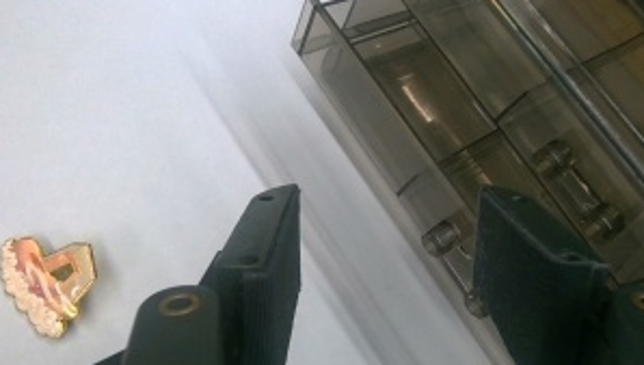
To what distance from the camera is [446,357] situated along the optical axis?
20.0 cm

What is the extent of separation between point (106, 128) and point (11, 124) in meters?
0.034

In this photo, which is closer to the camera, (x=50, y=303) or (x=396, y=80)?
(x=50, y=303)

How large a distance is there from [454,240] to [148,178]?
13.3cm

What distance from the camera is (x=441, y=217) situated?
0.211 meters

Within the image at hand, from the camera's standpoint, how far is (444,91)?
7.23 inches

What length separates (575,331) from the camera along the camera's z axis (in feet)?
0.226

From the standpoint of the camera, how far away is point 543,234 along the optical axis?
76mm

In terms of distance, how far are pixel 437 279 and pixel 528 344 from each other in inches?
5.55

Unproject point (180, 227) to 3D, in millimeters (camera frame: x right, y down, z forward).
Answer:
(-57, 18, 192)

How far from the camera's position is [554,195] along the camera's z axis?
0.157 metres

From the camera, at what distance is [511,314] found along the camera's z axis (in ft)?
0.265

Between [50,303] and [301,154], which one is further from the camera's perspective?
[301,154]

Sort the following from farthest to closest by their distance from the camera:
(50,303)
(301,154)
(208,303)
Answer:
(301,154) → (50,303) → (208,303)

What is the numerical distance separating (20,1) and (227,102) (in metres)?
0.101

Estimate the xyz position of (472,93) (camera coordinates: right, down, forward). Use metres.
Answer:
(0.056, -0.033, 0.173)

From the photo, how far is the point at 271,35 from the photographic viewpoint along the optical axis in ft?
0.816

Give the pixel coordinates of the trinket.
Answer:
(46, 281)
